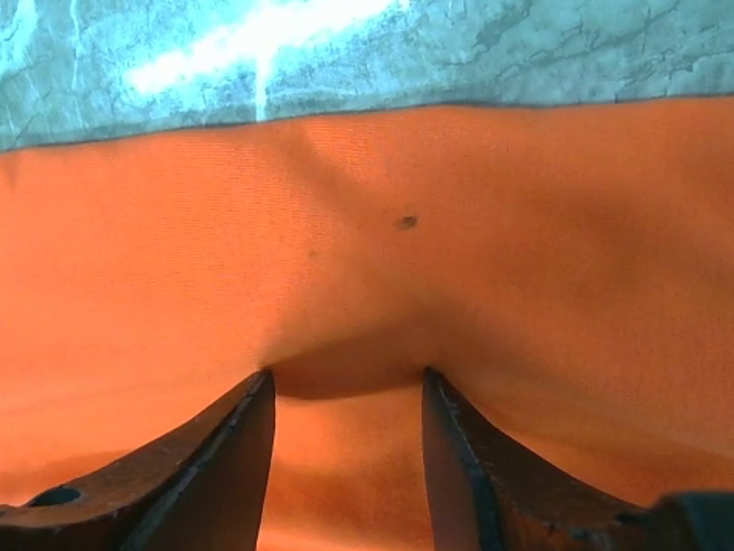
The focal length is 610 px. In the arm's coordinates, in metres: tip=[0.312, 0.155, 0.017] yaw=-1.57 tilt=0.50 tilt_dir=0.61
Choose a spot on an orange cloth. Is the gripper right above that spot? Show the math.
Orange cloth: pixel (627, 276)
Spot straight below the gripper: (348, 385)
Error right in the picture: about 0.059 m
Error up in the picture: about 0.035 m
Picture right, in the arm's axes = (cos(yaw), sin(yaw)) = (cos(-1.57), sin(-1.57)) = (0.001, -1.000)
Picture up, in the arm's axes = (-sin(yaw), cos(yaw)) = (1.000, 0.001)
Move = error right * picture right + error up * picture up = 0.059 * (0.001, -1.000) + 0.035 * (1.000, 0.001) = (0.035, -0.059) m
Target = tip + move = (0.312, 0.155) + (0.035, -0.059) = (0.347, 0.096) m
Distance to move = sqrt(0.035^2 + (-0.059)^2) = 0.069 m
Lined up (within 0.02 m)? 0.069 >= 0.02, so no
